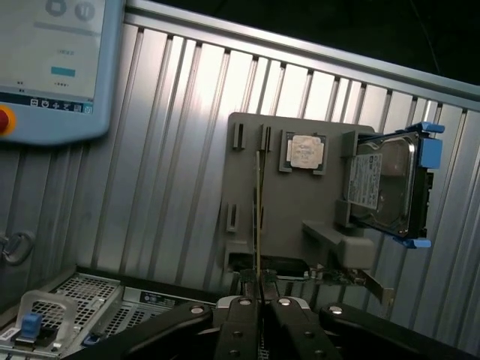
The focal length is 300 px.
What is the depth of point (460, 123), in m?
0.43
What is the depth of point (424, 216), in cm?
27.0
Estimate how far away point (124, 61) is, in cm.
39.4
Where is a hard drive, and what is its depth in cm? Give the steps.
Position in the image: (391, 180)
Edges: (382, 231), (400, 132)
Span in the image = √((400 − 382)² + (231 − 132)²) = 101 px
Physical span ≈ 10.4 cm
Distance from the camera = focal length × physical span / span in the image = 300 × 10.4 / 101 = 30.9 cm
